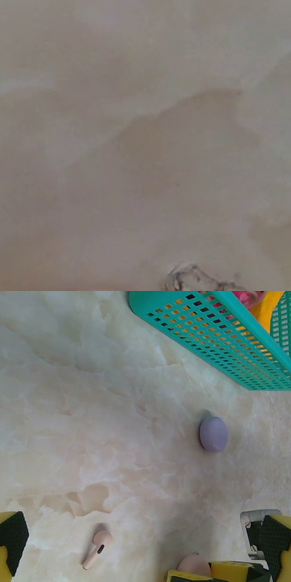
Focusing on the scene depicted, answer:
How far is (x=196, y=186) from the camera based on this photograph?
0.282ft

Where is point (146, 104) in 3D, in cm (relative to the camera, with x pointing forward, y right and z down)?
(8.2, 0.0, -0.6)

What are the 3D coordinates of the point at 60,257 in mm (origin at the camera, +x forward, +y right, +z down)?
(85, -13, 18)

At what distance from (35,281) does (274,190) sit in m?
0.040

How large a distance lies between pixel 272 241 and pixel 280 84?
0.97 inches

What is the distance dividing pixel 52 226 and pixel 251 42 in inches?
1.58

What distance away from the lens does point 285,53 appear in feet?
0.276

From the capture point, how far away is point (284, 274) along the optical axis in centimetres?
9.1

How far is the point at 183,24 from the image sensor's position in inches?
3.19

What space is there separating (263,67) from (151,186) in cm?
2.4

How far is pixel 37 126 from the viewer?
8.0 centimetres

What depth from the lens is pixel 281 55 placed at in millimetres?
84

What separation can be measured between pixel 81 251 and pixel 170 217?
15mm

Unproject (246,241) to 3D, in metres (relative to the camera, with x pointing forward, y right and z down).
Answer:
(0.089, 0.016, 0.015)

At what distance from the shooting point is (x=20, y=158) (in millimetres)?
81

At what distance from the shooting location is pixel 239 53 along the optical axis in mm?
83

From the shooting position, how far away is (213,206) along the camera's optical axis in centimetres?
8.7
